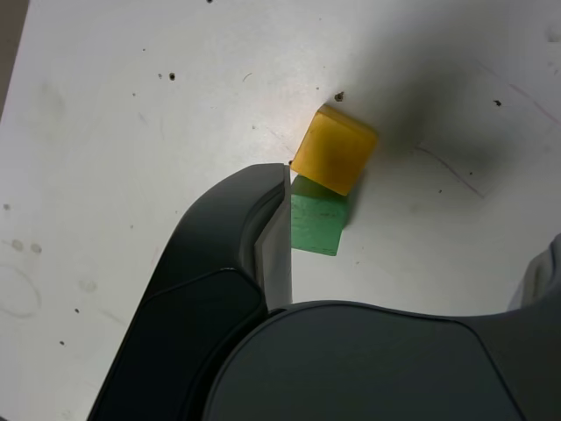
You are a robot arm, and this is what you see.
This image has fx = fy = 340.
How far off is pixel (46,286) from whoever took this picture?
=> 35.8 cm.
what depth is the green cube at (317,224) at
=> 23.0 cm.
Say whether the yellow cube at (335,149) is located less than 30 cm from the camera that shot this.
=> Yes.
Which is farther from the spot the photo was taken from, pixel (152,210) or pixel (312,98)?
=> Pixel (152,210).
Which of these is closer to the viewer: pixel (83,166) or pixel (42,363)?
=> Pixel (83,166).
Depth of pixel (23,395) from the viewer?
=> 44.1 cm.
Pixel (443,58) is how far from the camera?
=> 21.4 cm.
